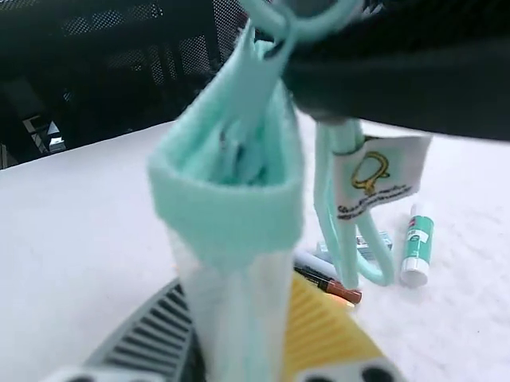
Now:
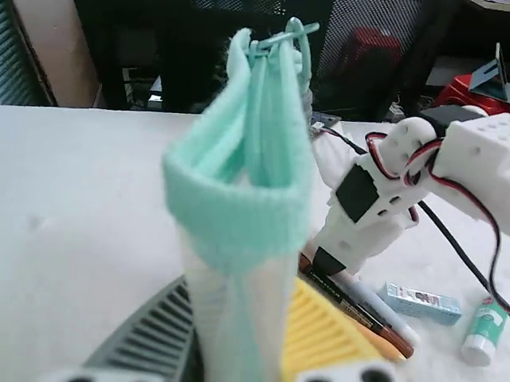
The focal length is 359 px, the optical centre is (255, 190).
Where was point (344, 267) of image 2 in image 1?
hidden
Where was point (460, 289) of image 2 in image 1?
[386, 220]
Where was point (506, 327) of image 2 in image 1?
[436, 240]
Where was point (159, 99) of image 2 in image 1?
[60, 140]
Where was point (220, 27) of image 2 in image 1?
[90, 49]
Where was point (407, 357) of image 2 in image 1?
[355, 303]
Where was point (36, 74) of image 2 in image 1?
out of view
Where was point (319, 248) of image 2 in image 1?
hidden
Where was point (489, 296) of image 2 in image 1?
[412, 218]
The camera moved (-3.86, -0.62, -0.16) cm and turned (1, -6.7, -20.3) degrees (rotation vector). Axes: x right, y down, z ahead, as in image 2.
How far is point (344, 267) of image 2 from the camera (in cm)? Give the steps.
Same point in image 1: hidden, so can't triangulate
Estimated depth ≈ 28.8 cm
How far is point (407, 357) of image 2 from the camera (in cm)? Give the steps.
Same point in image 1: (355, 303)
Lens distortion: small
Corrected for the turn = (355, 303) rotated by (-1, 6.7, 20.3) degrees = (353, 350)
Disparity in x = 353 - 407 = -54 px
Pixels from centre = 353 - 255 = 98 px
Depth = (focal length × move right - pixels from centre × move ahead) / disparity = (359 × (-3.86) - 98 × (-0.16)) / (-54) = (-1385.74 - (-15.68)) / (-54) = -1370.06 / (-54) = 25.4 cm
